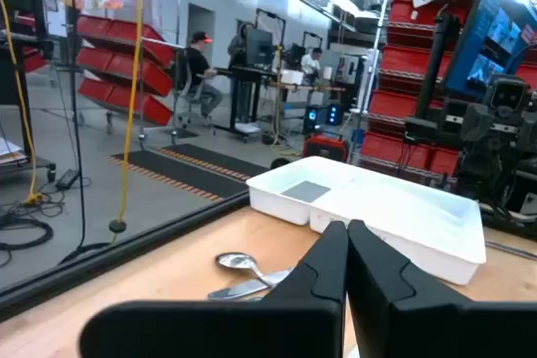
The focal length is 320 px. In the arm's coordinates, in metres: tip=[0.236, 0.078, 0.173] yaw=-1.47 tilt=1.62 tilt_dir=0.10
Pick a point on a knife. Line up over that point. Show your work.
Knife: at (250, 287)
Where the gripper would land: below the image
Offset right in the image ≈ -0.059 m
Offset up in the image ≈ 0.211 m
Image right, in the arm's axes = (cos(yaw), sin(yaw)) = (cos(-1.47), sin(-1.47)) = (0.101, -0.995)
Image up, in the arm's axes = (-sin(yaw), cos(yaw)) = (0.995, 0.101)
Move = offset right · image right + offset up · image up = -0.059 · (0.101, -0.995) + 0.211 · (0.995, 0.101) = (0.204, 0.080) m
Goal = tip + move = (0.236, 0.078) + (0.204, 0.080) = (0.440, 0.158) m
Length of the move = √(0.204² + 0.080²) = 0.219 m
Lined up before moving (within 0.02 m)? 0.219 ≥ 0.02, so no
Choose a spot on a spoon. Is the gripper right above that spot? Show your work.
Spoon: at (234, 260)
Where the gripper would land: below the image
Offset right in the image ≈ -0.089 m
Offset up in the image ≈ 0.257 m
Image right, in the arm's axes = (cos(yaw), sin(yaw)) = (cos(-1.47), sin(-1.47)) = (0.101, -0.995)
Image up, in the arm's axes = (-sin(yaw), cos(yaw)) = (0.995, 0.101)
Move = offset right · image right + offset up · image up = -0.089 · (0.101, -0.995) + 0.257 · (0.995, 0.101) = (0.247, 0.115) m
Goal = tip + move = (0.236, 0.078) + (0.247, 0.115) = (0.483, 0.193) m
Length of the move = √(0.247² + 0.115²) = 0.272 m
Lined up (within 0.02 m)? 0.272 ≥ 0.02, so no
